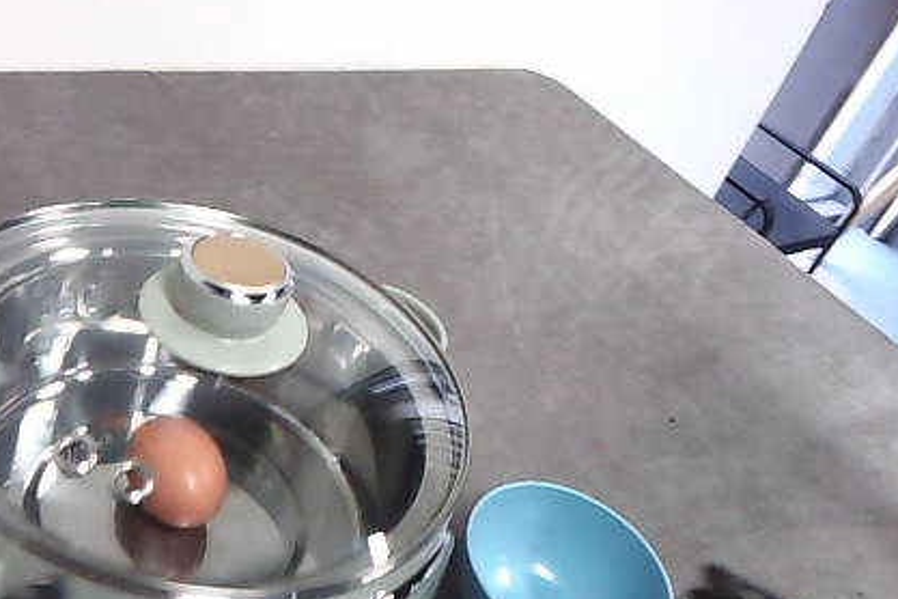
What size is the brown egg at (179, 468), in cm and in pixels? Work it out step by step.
True size ≈ 5.3 cm
Endpoints: (167, 417), (194, 526)
Size in the image = √((194 - 167)² + (526 - 417)²) = 112 px
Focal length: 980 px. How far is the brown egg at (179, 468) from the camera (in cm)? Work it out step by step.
Distance = focal length × true size / size in the image = 980 × 5.3 / 112 = 46.4 cm
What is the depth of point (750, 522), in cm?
68.2
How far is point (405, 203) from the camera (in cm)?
86.1
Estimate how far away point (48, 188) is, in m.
0.708
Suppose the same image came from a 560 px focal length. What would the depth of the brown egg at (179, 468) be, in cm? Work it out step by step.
Distance = focal length × true size / size in the image = 560 × 5.3 / 112 = 26.5 cm
